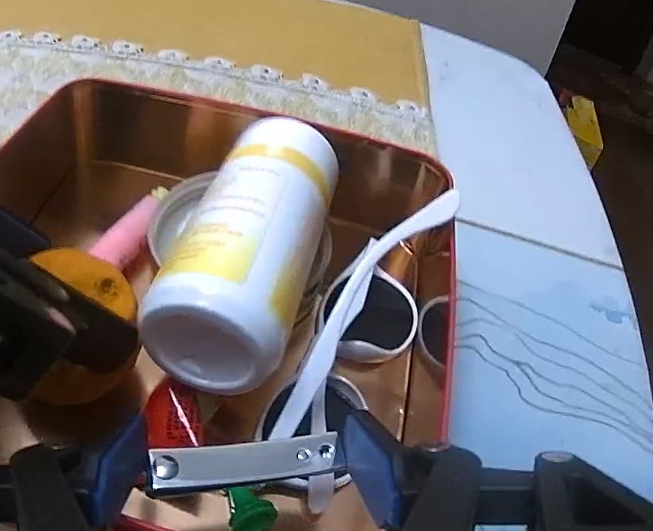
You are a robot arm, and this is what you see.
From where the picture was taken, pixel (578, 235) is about 34 cm away.
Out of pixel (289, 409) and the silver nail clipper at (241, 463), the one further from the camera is pixel (289, 409).
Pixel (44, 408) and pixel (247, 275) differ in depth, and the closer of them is pixel (247, 275).
